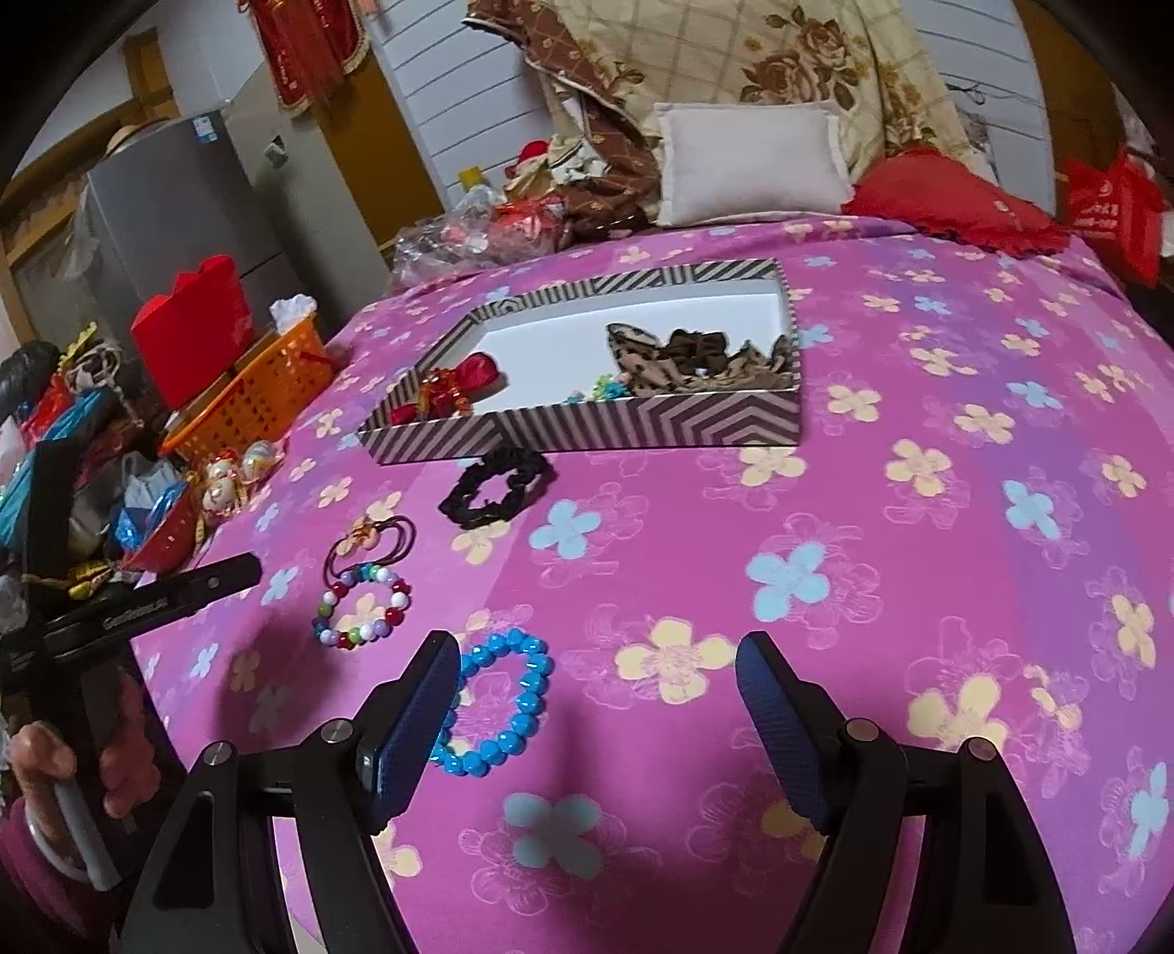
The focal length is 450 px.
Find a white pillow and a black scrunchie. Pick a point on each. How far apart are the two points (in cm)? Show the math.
White pillow: pixel (735, 160), depth ≈ 66.1 cm
Black scrunchie: pixel (532, 468), depth ≈ 25.7 cm
Gap across the image ≈ 76.9 cm
Depth gap = 66.1 − 25.7 = 40.4 cm
Total distance = √(gap across the image² + depth gap²) = √(76.9² + 40.4²) = 86.9 cm
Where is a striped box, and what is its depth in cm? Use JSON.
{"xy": [711, 419], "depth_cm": 22.9}
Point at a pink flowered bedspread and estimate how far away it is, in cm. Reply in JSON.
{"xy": [955, 555], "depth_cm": 15.3}
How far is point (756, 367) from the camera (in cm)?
25.1
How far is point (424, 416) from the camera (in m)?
0.340
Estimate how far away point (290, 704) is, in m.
0.210
